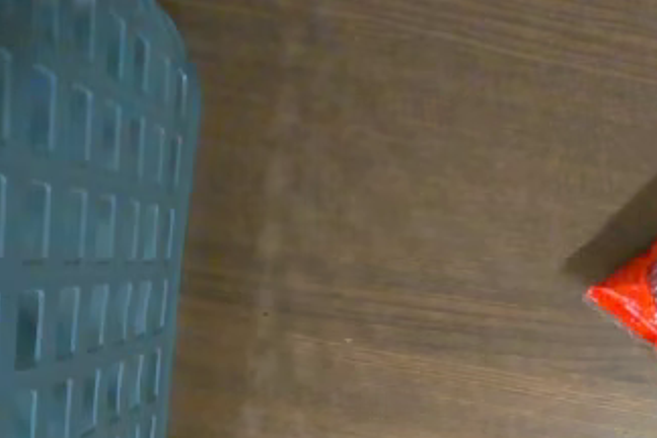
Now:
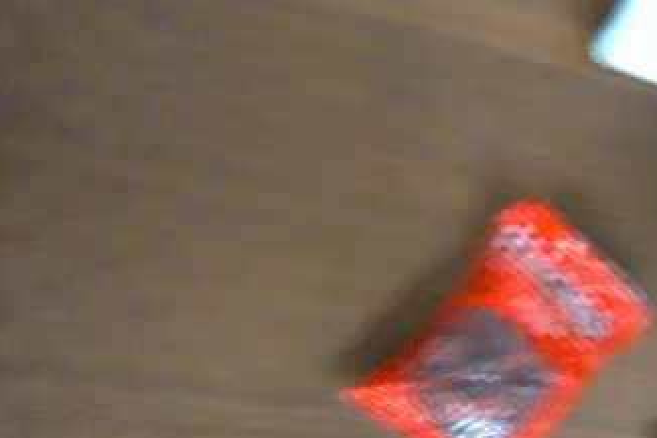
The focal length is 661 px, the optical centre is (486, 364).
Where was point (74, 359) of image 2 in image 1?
[329, 256]
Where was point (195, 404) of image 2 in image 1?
[436, 301]
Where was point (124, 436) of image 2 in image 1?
[372, 331]
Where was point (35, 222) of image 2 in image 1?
[296, 124]
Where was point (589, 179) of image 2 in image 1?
out of view
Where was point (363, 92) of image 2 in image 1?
out of view
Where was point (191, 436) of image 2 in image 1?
[432, 333]
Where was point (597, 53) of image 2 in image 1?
out of view
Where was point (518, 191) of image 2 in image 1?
out of view
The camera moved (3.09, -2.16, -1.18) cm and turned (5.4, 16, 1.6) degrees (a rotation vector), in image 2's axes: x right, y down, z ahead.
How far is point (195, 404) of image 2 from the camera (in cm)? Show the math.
Match in image 1: (436, 301)
Lens distortion: small
Without the rotation = (436, 301) rotated by (-5.4, -16, -1.6) degrees = (241, 366)
Shift in x = 241 - 195 = 46 px
Pixels from centre = 241 - 486 = -245 px
Depth = (focal length * move right - pixels from centre * move ahead) / shift = (661 * 3.09 - (-245) * (-1.18)) / 46 = (2042.49 - 289.1) / 46 = 1753.39 / 46 = 38.1 cm
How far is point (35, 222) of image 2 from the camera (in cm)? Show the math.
Match in image 1: (296, 124)
Lens distortion: small
Without the rotation = (296, 124) rotated by (-5.4, -16, -1.6) degrees = (76, 175)
Shift in y = 175 - 222 = -47 px
Pixels from centre = 175 - 364 = -189 px
Depth = (focal length * move down - pixels from centre * move ahead) / shift = (661 * (-2.16) - (-189) * (-1.18)) / (-47) = (-1427.76 - 223.02) / (-47) = -1650.78 / (-47) = 35.1 cm
